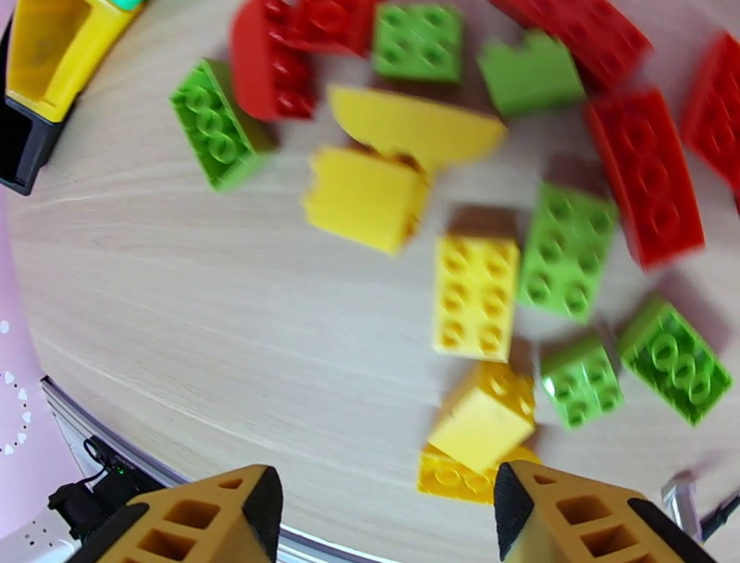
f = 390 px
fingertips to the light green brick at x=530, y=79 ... Right: 4.6 centimeters, up: 9.8 centimeters, forward: 6.8 centimeters
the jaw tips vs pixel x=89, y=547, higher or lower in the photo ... Higher
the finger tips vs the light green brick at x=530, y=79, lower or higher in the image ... Lower
